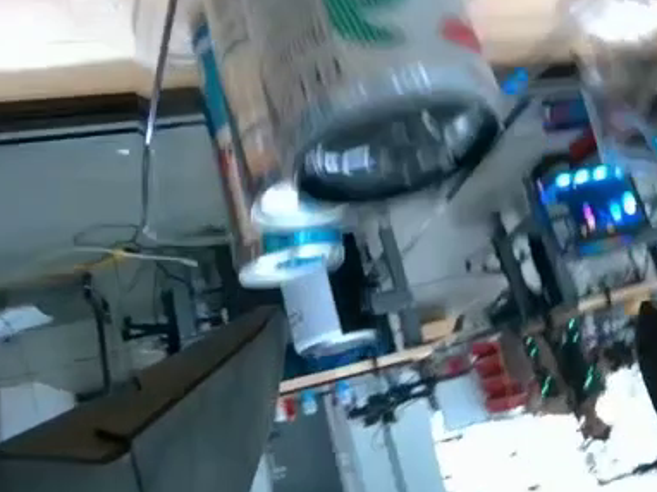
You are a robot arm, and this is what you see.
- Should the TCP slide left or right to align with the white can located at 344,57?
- Left.
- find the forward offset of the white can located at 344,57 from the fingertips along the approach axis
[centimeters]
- 9.2 cm.
